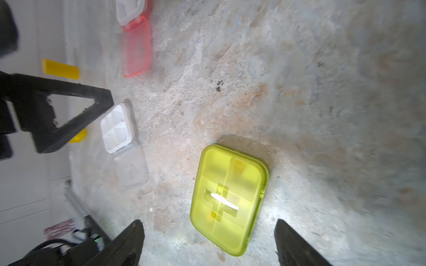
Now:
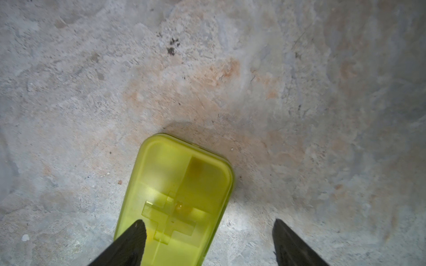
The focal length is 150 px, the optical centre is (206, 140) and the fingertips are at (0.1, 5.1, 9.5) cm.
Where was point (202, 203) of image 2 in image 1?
[244, 194]
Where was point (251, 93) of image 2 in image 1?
[280, 105]
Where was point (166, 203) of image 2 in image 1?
[219, 192]
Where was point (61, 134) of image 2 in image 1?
[165, 149]
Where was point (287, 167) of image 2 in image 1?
[326, 167]
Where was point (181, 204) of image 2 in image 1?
[229, 194]
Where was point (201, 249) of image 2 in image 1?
[246, 230]
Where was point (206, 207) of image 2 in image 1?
[246, 197]
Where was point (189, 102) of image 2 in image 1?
[232, 120]
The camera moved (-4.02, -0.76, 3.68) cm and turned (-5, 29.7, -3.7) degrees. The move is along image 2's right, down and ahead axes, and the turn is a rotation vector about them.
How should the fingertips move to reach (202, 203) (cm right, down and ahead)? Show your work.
Match in image 1: (244, 194)
Lens distortion: small
Corrected for the turn = (244, 194) rotated by (5, -29.7, 3.7) degrees = (161, 180)
Disparity in x = 161 - 202 = -41 px
Pixels from centre = 161 - 206 = -45 px
Depth = (focal length * move right - pixels from centre * move ahead) / disparity = (150 * (-4.02) - (-45) * 3.68) / (-41) = (-603 - (-165.6)) / (-41) = -437.4 / (-41) = 10.7 cm
Right of the camera ~ -0.2 cm
Down from the camera ~ 4.2 cm
From the fingertips = (right, down, depth) - fingertips = (-0.2, 4.2, 10.7) - (0.1, 5.1, 9.5) = (-0.3, -0.9, 1.2) cm
Between the fingers? maybe
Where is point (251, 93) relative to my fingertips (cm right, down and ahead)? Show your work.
Match in image 1: (280, 105)
Lens distortion: small
Corrected for the turn = (280, 105) rotated by (5, -29.7, 3.7) degrees = (200, 97)
Disparity in x = 200 - 251 = -51 px
Pixels from centre = 200 - 206 = -6 px
Depth = (focal length * move right - pixels from centre * move ahead) / disparity = (150 * (-4.02) - (-6) * 3.68) / (-51) = (-603 - (-22.08)) / (-51) = -580.92 / (-51) = 11.4 cm
Right of the camera ~ 3.5 cm
Down from the camera ~ -3.4 cm
From the fingertips = (right, down, depth) - fingertips = (3.5, -3.4, 11.4) - (0.1, 5.1, 9.5) = (3.4, -8.5, 1.9) cm
Between the fingers? no
